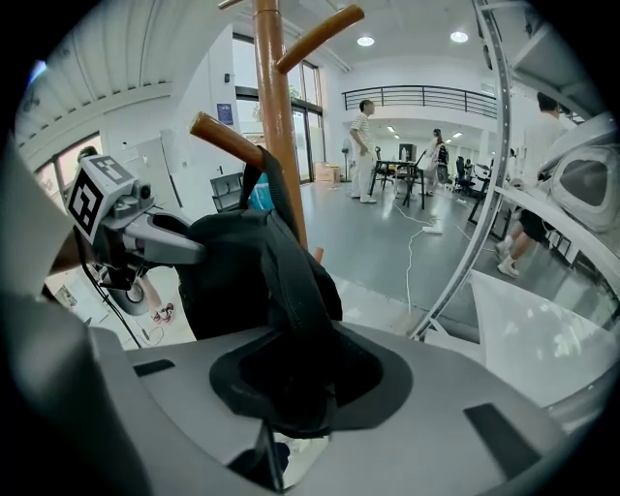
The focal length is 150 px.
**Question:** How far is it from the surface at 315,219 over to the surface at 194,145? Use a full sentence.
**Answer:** The distance from the surface at 315,219 to the surface at 194,145 is 2404 mm.

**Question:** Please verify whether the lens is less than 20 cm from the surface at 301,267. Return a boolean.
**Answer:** True

